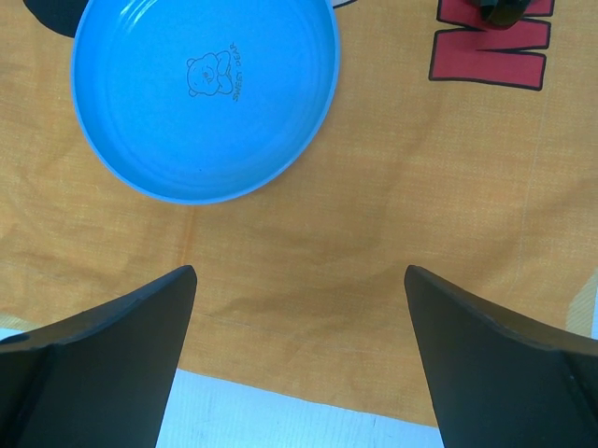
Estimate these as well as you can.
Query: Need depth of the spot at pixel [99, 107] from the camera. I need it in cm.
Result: 27.7 cm.
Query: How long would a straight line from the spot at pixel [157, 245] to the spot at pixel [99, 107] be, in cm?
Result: 11.5 cm.
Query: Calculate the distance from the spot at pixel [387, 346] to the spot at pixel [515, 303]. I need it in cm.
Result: 9.1 cm.
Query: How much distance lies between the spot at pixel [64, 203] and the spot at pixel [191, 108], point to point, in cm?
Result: 13.3 cm.
